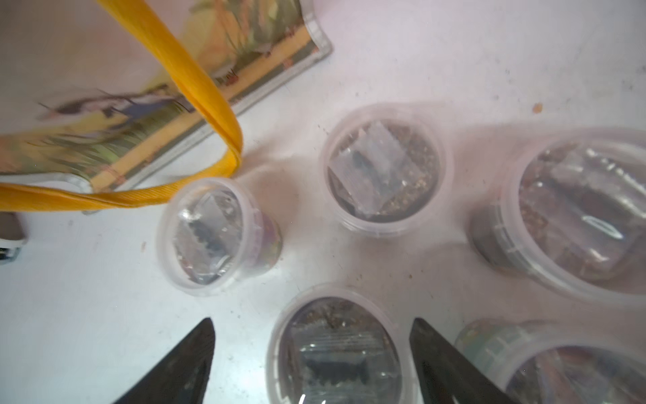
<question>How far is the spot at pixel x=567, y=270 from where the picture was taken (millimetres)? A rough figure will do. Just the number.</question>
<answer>91</answer>
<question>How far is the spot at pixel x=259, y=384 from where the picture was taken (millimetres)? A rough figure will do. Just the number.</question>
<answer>168</answer>
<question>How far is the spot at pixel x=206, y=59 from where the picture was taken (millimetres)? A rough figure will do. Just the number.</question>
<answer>165</answer>
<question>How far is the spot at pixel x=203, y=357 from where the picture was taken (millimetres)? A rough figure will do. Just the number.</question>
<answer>83</answer>
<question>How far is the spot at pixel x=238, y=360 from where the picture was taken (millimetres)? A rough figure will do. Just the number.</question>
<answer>177</answer>
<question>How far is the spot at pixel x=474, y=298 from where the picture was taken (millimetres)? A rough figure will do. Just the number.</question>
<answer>146</answer>
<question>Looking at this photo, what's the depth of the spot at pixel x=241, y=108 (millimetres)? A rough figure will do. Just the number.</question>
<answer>234</answer>
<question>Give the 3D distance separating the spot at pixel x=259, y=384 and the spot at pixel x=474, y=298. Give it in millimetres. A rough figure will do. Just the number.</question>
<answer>161</answer>
